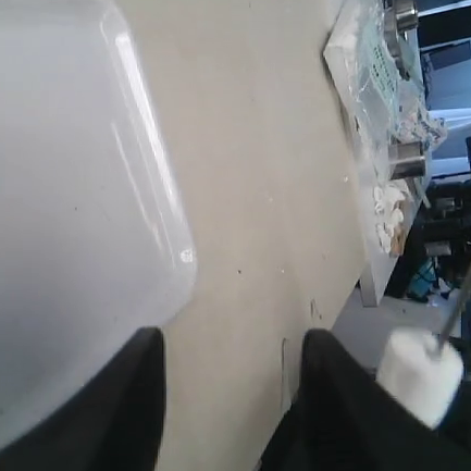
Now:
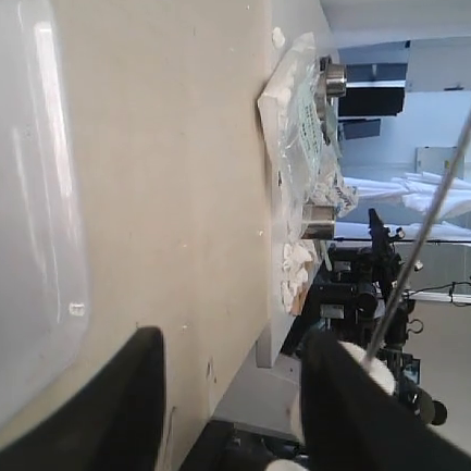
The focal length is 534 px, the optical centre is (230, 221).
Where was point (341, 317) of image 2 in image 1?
[447, 253]
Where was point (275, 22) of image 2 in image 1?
out of view
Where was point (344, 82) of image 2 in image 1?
[415, 13]
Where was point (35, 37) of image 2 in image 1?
[117, 47]
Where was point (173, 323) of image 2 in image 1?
[270, 269]
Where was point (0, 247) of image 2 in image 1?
[121, 214]
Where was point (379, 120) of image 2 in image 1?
[468, 42]
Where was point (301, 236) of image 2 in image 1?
[391, 177]
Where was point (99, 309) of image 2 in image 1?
[205, 259]
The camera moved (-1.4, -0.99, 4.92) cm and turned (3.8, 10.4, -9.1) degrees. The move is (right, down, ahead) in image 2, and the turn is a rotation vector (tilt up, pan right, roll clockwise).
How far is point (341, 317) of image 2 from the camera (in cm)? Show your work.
Match in image 1: (447, 253)
Lens distortion: small
Without the rotation = (447, 253) rotated by (-3.8, -10.4, 9.1) degrees = (332, 311)
Parallax in x = 332 − 341 = -9 px, too small to triangulate
Depth ≈ 145.2 cm
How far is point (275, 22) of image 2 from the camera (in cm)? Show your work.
Match in image 1: out of view, so can't triangulate
Depth ≈ 83.8 cm
